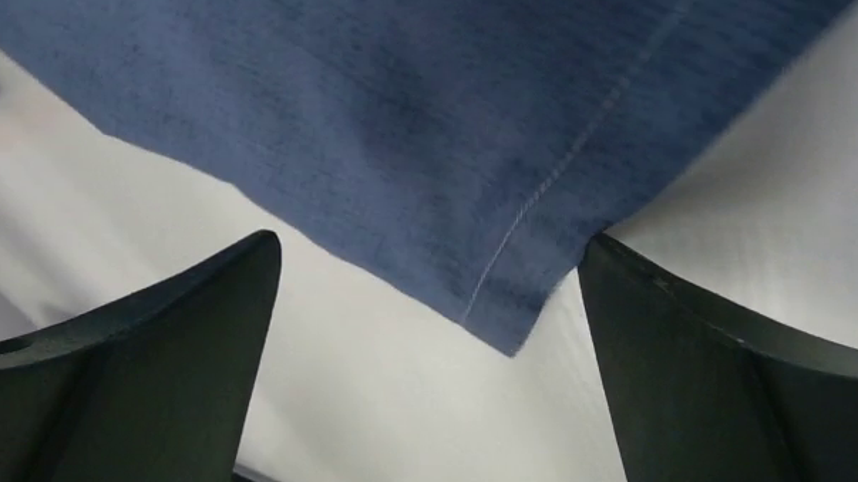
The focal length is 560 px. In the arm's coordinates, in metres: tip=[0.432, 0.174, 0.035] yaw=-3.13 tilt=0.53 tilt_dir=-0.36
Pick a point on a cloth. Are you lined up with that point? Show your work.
Cloth: pixel (450, 40)
Going straight down, the gripper lands at: (449, 210)
Error right in the picture ≈ 0.000 m
Error up in the picture ≈ 0.053 m
Picture right, in the arm's axes = (cos(yaw), sin(yaw)) = (cos(-3.13), sin(-3.13)) = (-1.000, -0.012)
Picture up, in the arm's axes = (-sin(yaw), cos(yaw)) = (0.012, -1.000)
Move = error right × picture right + error up × picture up = 0.000 × (-1.000, -0.012) + 0.053 × (0.012, -1.000) = (0.001, -0.053) m
New position = tip + move = (0.432, 0.174) + (0.001, -0.053) = (0.433, 0.121) m
Length of the move = √(0.001² + (-0.053)²) = 0.053 m
Lined up (within 0.02 m)? 0.053 ≥ 0.02, so no
